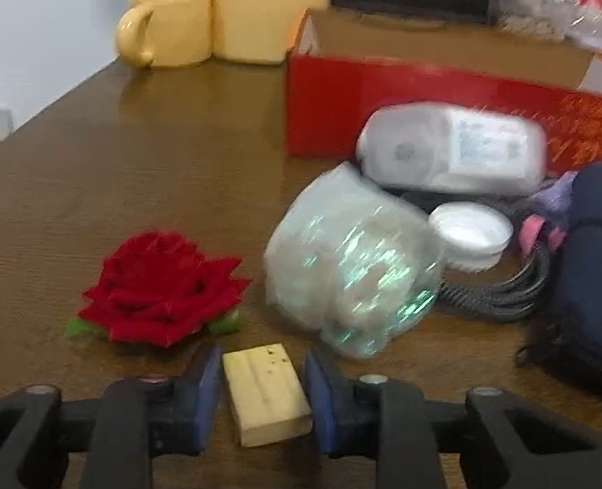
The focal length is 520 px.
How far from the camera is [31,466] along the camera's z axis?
69 mm

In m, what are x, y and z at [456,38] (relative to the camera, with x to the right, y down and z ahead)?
(0.162, -0.210, 0.492)

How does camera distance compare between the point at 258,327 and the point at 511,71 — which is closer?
the point at 258,327

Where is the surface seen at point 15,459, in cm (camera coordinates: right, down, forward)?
(-4.2, 3.3, 6.5)

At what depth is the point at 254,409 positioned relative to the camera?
0.495ft

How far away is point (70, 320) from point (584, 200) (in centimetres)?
23.7

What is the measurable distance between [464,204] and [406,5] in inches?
18.92

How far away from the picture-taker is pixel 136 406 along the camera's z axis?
0.088 metres

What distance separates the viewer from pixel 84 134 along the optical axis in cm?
36.7

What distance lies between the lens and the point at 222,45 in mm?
554

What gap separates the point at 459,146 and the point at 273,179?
12.0 cm

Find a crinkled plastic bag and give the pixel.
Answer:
[353, 276]

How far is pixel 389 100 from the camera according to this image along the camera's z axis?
12.20 inches

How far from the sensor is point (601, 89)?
0.461 meters

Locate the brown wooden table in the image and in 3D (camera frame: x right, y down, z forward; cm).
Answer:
[3, 208], at (-17.3, -2.0, 27.0)

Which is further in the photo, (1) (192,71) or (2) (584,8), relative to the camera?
(2) (584,8)

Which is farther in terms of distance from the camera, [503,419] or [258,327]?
[258,327]

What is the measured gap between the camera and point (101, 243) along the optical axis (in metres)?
0.246

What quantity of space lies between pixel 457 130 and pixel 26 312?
21.1 centimetres

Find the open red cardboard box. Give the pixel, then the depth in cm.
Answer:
(397, 79), 30.1 cm

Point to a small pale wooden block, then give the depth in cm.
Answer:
(266, 394), 15.5 cm
